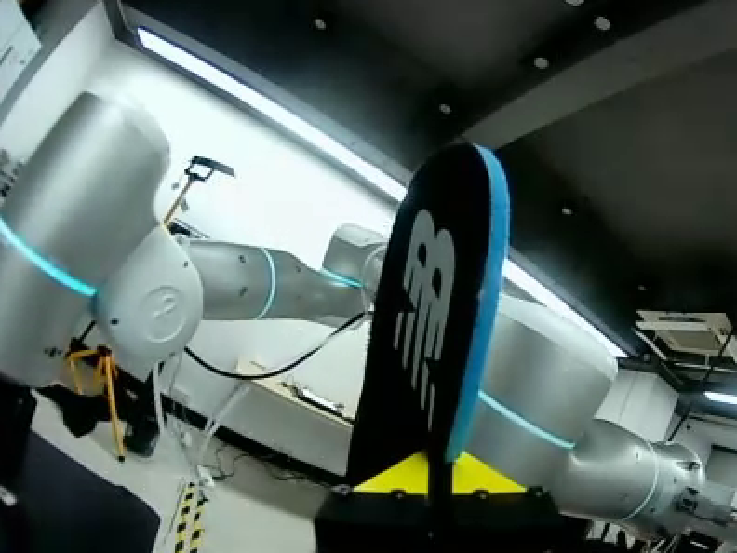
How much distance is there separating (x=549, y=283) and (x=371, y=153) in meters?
1.98

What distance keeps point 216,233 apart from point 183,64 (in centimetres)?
153.0

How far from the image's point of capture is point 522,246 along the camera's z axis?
3322 mm

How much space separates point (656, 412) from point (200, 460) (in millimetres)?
5148

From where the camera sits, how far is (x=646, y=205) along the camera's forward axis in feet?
8.32

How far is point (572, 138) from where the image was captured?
250.9cm

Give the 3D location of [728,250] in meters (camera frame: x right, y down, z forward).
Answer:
(2.846, -0.290, 2.157)

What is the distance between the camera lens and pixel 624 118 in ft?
6.65

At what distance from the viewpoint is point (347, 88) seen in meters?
3.00

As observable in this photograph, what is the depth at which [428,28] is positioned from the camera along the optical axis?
7.733 ft

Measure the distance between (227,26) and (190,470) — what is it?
3353 mm

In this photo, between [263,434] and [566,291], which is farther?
[566,291]

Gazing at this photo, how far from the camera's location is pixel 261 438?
116.11 inches

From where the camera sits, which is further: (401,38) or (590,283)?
(590,283)

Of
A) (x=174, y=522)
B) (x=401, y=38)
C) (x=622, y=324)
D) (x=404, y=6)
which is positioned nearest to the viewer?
(x=174, y=522)

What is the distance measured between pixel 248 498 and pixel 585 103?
3146mm

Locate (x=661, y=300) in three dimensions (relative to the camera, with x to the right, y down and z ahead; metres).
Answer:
(2.928, 0.197, 3.146)

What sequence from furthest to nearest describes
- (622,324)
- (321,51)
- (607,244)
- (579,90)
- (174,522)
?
(622,324) → (607,244) → (321,51) → (579,90) → (174,522)

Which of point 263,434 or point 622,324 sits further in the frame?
point 622,324

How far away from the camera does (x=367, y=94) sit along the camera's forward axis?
304.7 cm

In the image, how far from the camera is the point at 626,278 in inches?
138.84

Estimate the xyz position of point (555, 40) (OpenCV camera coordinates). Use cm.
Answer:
(102.6, -145.1, 183.4)

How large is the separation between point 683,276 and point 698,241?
63.9 cm
